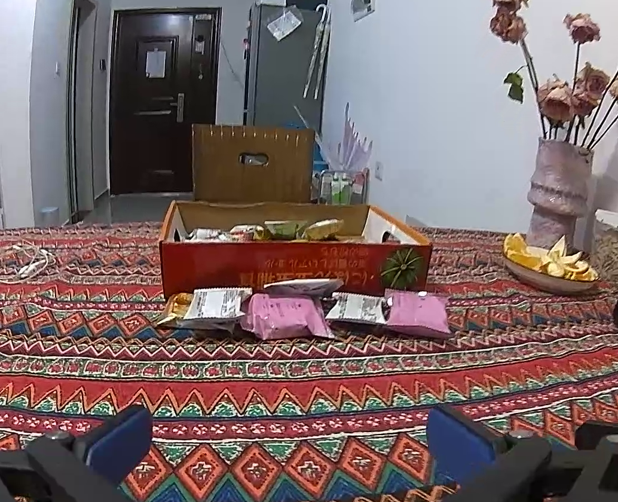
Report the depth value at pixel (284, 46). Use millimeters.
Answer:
3011
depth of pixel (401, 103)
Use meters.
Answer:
1.92
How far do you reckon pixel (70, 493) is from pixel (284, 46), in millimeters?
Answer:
3327
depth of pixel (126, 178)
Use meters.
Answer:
4.64
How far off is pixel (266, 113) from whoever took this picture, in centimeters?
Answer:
315
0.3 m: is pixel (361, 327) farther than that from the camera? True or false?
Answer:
True.
